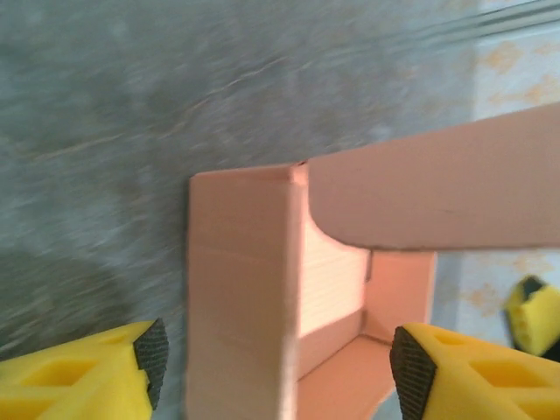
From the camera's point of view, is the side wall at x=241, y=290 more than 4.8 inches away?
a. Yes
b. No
b
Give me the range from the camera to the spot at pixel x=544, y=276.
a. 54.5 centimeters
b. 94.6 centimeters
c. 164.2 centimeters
a
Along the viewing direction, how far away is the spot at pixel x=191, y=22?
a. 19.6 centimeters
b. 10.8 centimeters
b
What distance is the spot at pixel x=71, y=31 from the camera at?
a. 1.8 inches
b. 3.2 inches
b
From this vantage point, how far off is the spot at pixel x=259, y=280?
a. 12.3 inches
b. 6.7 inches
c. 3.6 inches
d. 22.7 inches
c
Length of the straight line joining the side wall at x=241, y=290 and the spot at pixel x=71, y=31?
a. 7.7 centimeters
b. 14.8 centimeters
a
